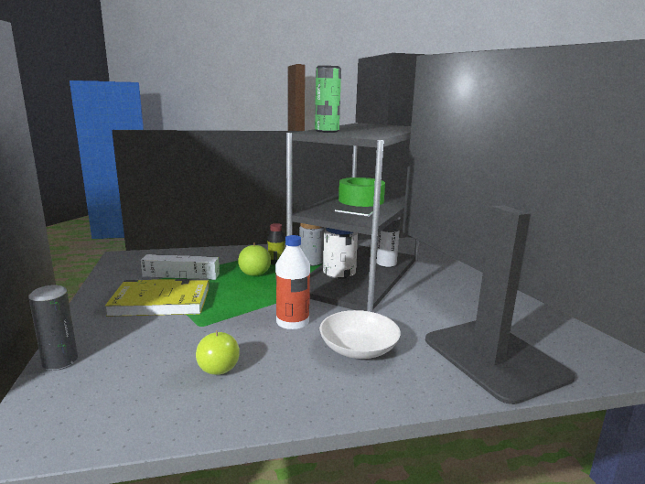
How much distance separates the camera from the bottle at column 275, row 242? Reply in plain English.

Roughly 1197 millimeters.

How much distance separates the camera from the can at column 327, row 99? Reply in plain English.

Roughly 936 millimeters.

How much distance separates the camera from the jar at column 312, row 243? Reply in plain English.

Roughly 1187 millimeters.

How much distance separates the camera from the spot at pixel column 438, row 254? Reply in plain English.

Roughly 1323 millimeters.

How much distance separates the camera from the spot at pixel column 254, row 370? Reply in plain English.

Roughly 775 millimeters.

How much distance separates the camera from the spot at pixel column 227, row 257? Reply in plain English.

Roughly 1263 millimeters.

If you measured from the camera, would the spot at pixel column 475, row 336 or the spot at pixel column 330, row 279 be closer? Reply in plain English.

The spot at pixel column 475, row 336 sits closer.

